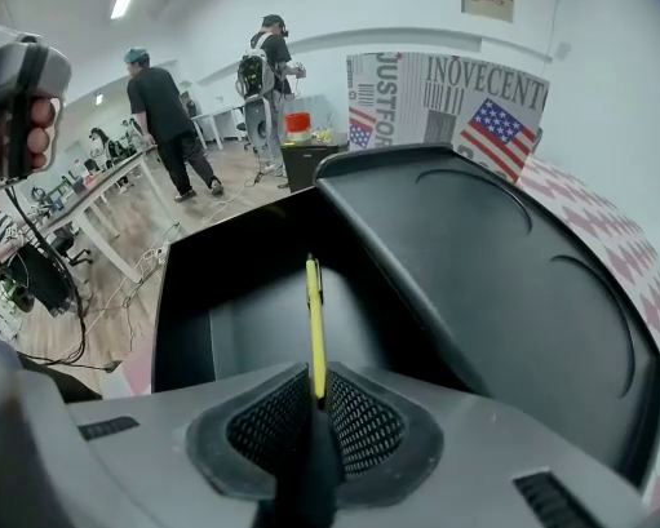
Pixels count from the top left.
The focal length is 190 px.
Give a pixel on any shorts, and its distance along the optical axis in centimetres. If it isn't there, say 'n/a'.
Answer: n/a
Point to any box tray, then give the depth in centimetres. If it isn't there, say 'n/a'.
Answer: (225,300), 15 cm
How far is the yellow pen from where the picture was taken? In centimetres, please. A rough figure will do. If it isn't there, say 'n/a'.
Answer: 12 cm
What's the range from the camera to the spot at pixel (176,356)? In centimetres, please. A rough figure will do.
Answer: 8 cm
